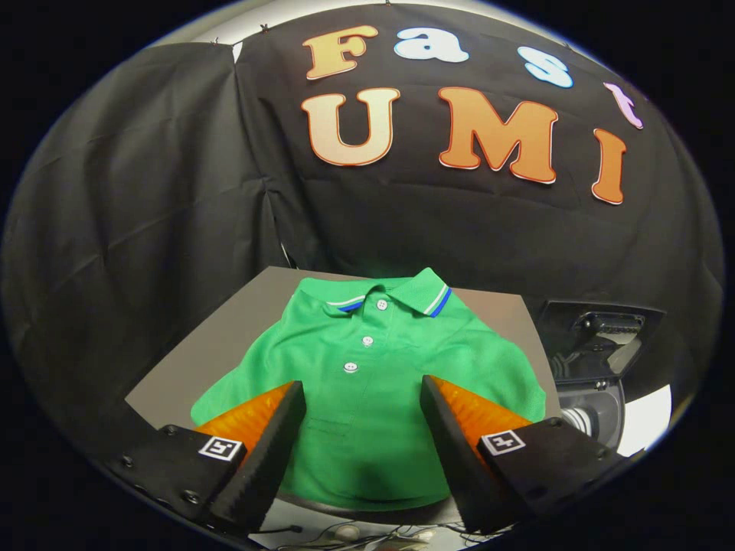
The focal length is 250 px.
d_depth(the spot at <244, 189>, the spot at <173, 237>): 0.199 m
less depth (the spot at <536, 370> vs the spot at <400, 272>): The spot at <536, 370>
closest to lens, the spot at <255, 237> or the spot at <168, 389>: The spot at <168, 389>
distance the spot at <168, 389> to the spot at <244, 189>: 0.876 m
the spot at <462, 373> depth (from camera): 0.176 m
